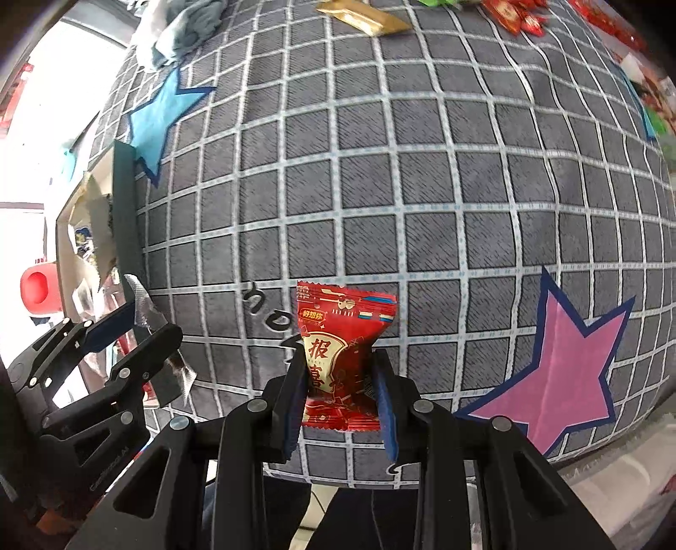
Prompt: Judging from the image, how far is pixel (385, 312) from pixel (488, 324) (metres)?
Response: Roughly 0.113 metres in a straight line.

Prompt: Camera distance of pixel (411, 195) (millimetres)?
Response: Looks like 171 millimetres.

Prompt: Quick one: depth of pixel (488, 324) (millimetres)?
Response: Pixel (488, 324) sits about 165 millimetres away.

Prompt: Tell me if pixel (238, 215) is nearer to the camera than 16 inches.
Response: yes

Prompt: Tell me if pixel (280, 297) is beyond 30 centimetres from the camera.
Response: no

